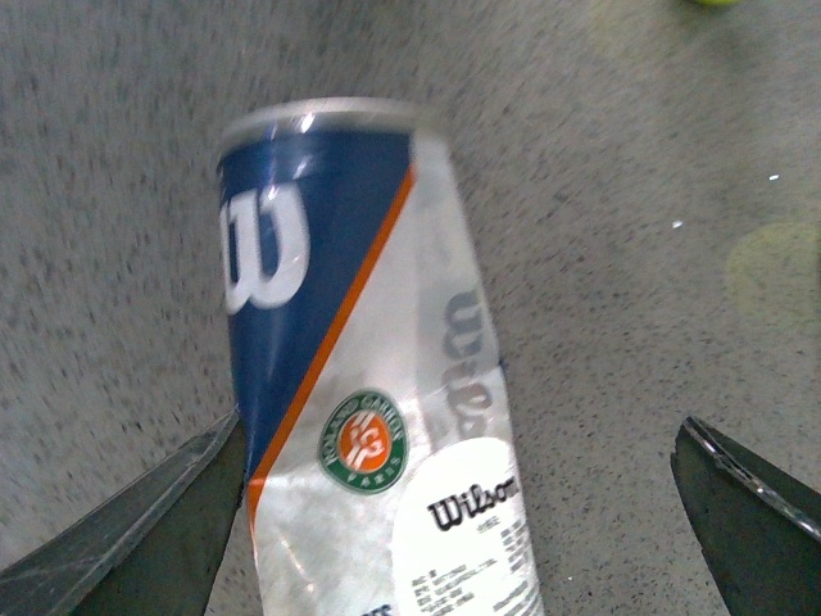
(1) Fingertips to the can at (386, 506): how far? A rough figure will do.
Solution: 0.04 meters
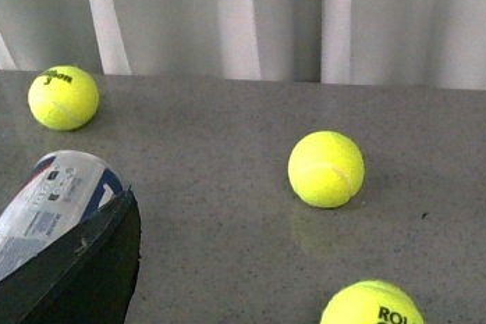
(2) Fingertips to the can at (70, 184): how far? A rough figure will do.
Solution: 0.35 meters
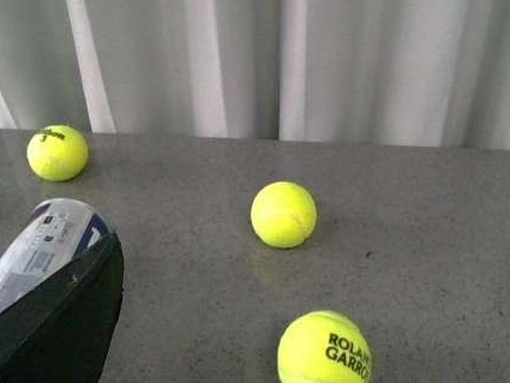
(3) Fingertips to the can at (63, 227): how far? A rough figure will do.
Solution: 0.34 meters
